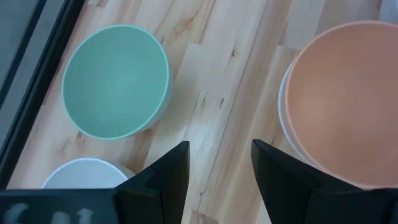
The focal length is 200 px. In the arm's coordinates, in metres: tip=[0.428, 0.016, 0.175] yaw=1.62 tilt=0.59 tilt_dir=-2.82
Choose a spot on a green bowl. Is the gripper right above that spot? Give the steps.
Green bowl: pixel (116, 81)
Going straight down, the gripper lands at: (231, 154)
Offset right in the picture ~ -0.176 m
Offset up in the picture ~ 0.115 m
Picture right, in the arm's axes = (cos(yaw), sin(yaw)) = (cos(1.62), sin(1.62)) = (-0.049, 0.999)
Picture up, in the arm's axes = (-sin(yaw), cos(yaw)) = (-0.999, -0.049)
Move = offset right * picture right + offset up * picture up = -0.176 * (-0.049, 0.999) + 0.115 * (-0.999, -0.049) = (-0.106, -0.181) m
Target = tip + move = (0.428, 0.016) + (-0.106, -0.181) = (0.322, -0.165) m
Distance to move = sqrt((-0.106)**2 + (-0.181)**2) = 0.210 m
Lined up (within 0.02 m)? 0.210 >= 0.02, so no
